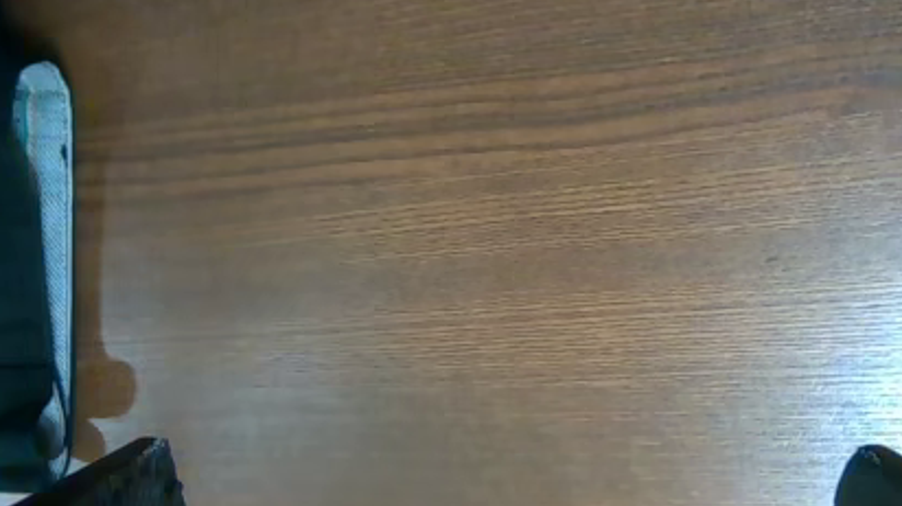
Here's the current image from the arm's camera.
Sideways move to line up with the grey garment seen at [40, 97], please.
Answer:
left: 21.7 cm
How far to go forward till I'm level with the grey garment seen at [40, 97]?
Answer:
24.5 cm
